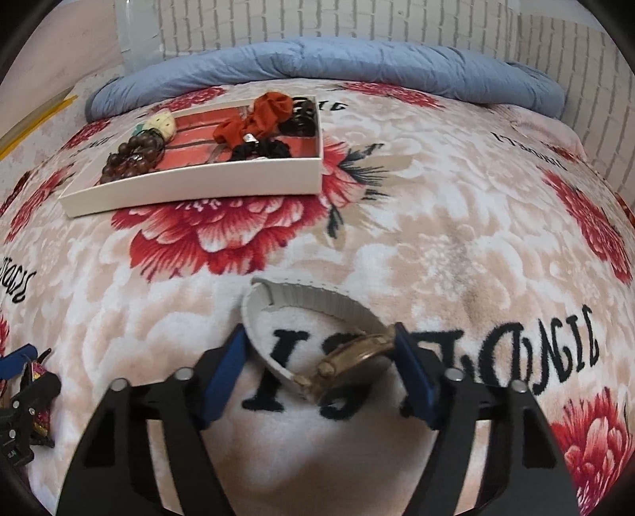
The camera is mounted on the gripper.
Quick one: depth of the white strap at (x=318, y=341)? Use a full sentence. Answer: From where the picture was taken, the white strap at (x=318, y=341) is about 12.3 centimeters away.
Could you estimate how far the spot at (x=119, y=166) is from the camera? Use a full sentence. Answer: The depth at the spot at (x=119, y=166) is 23.4 centimeters.
Work out which of the spot at (x=246, y=66) and the spot at (x=162, y=359) is closer to the camera. Use a full sentence. Answer: The spot at (x=246, y=66) and the spot at (x=162, y=359) differ in depth, and the closer of them is the spot at (x=162, y=359).
How far back is the spot at (x=196, y=198) relative to the spot at (x=415, y=315), as seen by the camera? Use a full sentence. Answer: The spot at (x=196, y=198) sits deeper in the scene than the spot at (x=415, y=315), by 6.5 centimeters.
how far apart the spot at (x=196, y=198) and the white strap at (x=318, y=341)
Use a full sentence. Answer: The real-world distance between the spot at (x=196, y=198) and the white strap at (x=318, y=341) is approximately 16.5 centimeters.
From the camera, how far is the spot at (x=493, y=318)? Use a full sentence. Answer: The spot at (x=493, y=318) is at a depth of 12.2 centimeters.
